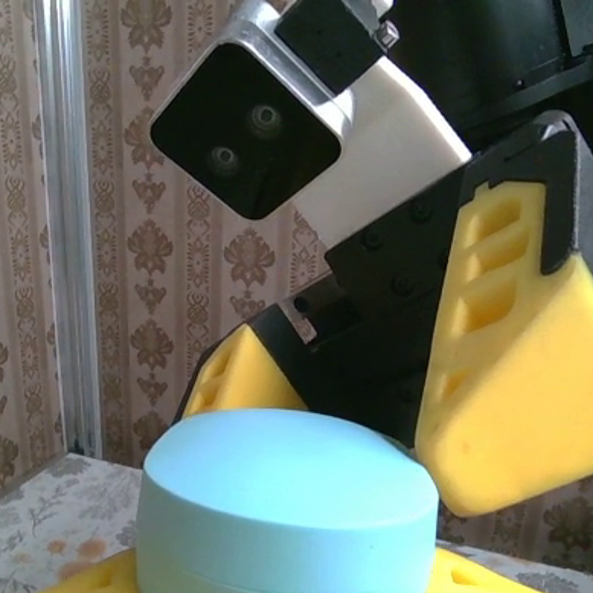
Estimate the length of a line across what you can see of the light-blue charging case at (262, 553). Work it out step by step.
True size ≈ 3.6 cm
Opposite edges: (137, 539), (428, 573)
Size in pixels = √((428 - 137)² + (573 - 539)²) = 293 px
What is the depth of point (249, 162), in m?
0.157
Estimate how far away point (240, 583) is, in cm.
6.3
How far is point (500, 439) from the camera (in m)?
0.089
